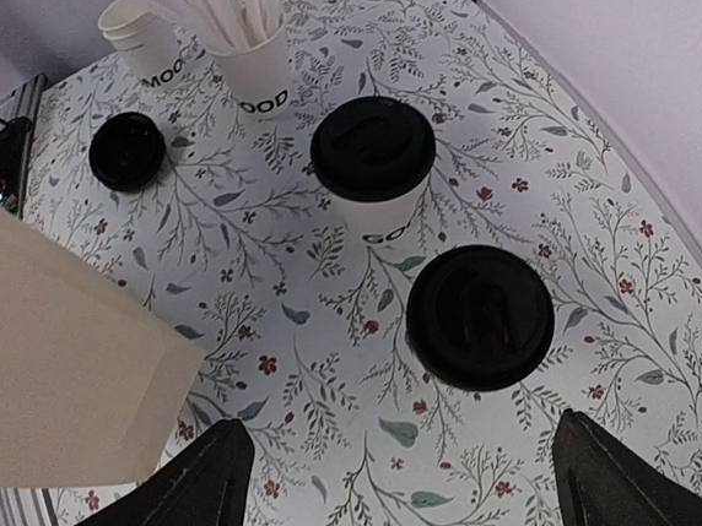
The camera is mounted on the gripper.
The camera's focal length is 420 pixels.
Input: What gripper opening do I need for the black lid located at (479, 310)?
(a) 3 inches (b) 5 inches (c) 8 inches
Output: (a)
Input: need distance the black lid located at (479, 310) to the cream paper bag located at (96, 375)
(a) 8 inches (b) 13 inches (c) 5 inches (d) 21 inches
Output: (a)
